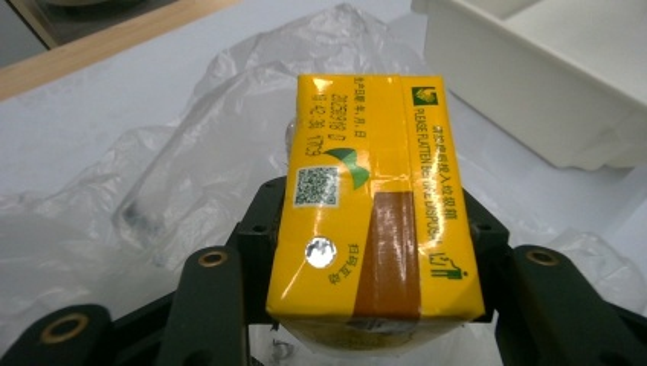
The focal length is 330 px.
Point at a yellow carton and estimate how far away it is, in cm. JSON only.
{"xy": [374, 285], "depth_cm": 6.8}
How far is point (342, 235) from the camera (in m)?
0.07
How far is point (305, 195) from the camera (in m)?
0.08
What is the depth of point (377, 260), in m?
0.07
